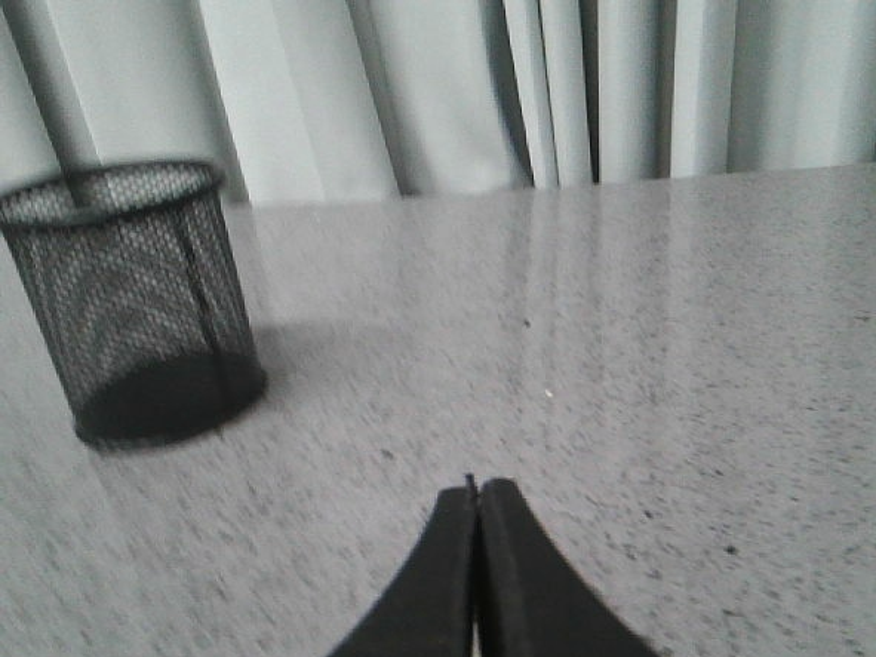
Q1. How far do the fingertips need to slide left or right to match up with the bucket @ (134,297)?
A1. left 0.126 metres

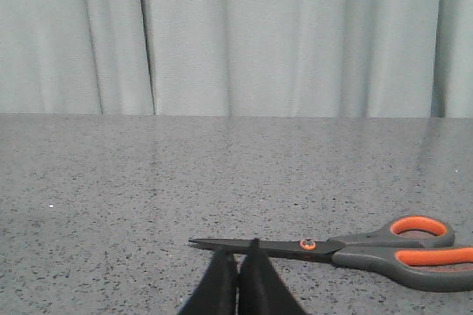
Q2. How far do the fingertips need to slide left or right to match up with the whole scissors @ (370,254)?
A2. right 0.087 metres

